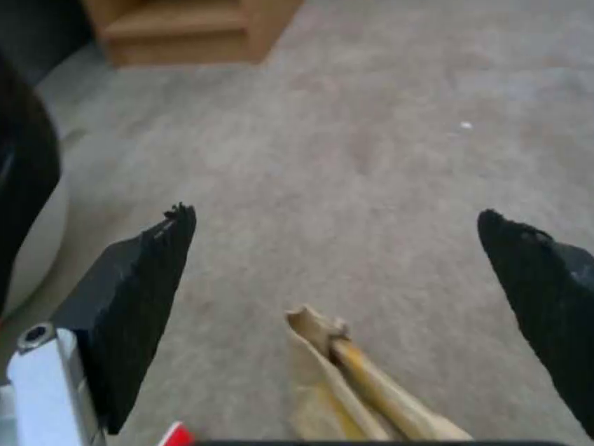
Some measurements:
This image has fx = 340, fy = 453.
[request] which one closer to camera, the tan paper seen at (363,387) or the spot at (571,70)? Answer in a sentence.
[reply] Between the spot at (571,70) and the tan paper seen at (363,387), the nearer to the camera turns out to be the tan paper seen at (363,387).
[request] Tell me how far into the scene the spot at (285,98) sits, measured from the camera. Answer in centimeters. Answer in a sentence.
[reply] In this image, the depth of the spot at (285,98) is roughly 59.1 centimeters.
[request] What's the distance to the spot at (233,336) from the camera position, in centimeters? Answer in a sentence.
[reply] Looking through the camera, the spot at (233,336) is about 33.3 centimeters away.
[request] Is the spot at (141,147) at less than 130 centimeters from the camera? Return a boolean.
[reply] True
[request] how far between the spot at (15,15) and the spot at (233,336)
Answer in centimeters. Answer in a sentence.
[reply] The spot at (233,336) lies at a distance from the spot at (15,15) of about 87.6 centimeters.
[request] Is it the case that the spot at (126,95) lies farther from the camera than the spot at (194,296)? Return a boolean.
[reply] True
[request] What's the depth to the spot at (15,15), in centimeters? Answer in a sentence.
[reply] Measured from the camera, the spot at (15,15) is 80.6 centimeters away.
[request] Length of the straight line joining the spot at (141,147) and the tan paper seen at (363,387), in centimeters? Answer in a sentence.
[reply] The actual distance between the spot at (141,147) and the tan paper seen at (363,387) is close to 49.4 centimeters.
